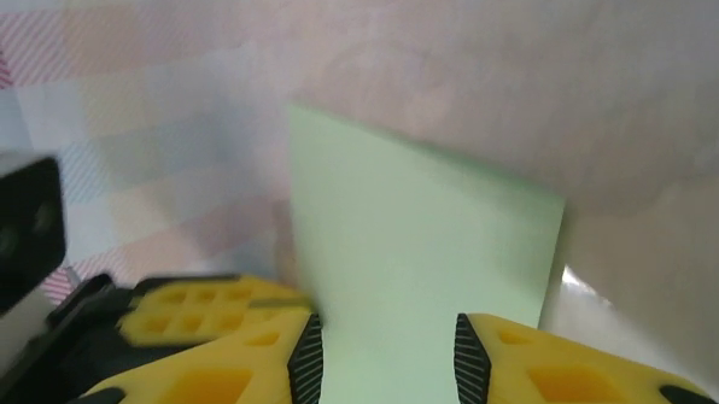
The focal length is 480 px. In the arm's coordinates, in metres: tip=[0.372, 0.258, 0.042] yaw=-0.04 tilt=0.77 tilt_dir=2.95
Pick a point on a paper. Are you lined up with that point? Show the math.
Paper: at (414, 234)
Spot straight below the gripper: (479, 269)
Gap right in the image ≈ -0.020 m
Gap up in the image ≈ 0.001 m
Image right, in the arm's axes = (cos(yaw), sin(yaw)) = (cos(-0.04), sin(-0.04)) = (0.999, -0.040)
Image up, in the arm's axes = (-sin(yaw), cos(yaw)) = (0.040, 0.999)
Move = gap right × image right + gap up × image up = -0.020 × (0.999, -0.040) + 0.001 × (0.040, 0.999) = (-0.020, 0.002) m
Target = tip + move = (0.372, 0.258) + (-0.020, 0.002) = (0.352, 0.260) m
Distance to move = √((-0.020)² + 0.002²) = 0.02010 m
Lined up (within 0.02 m)? 0.02010 ≥ 0.02, so no
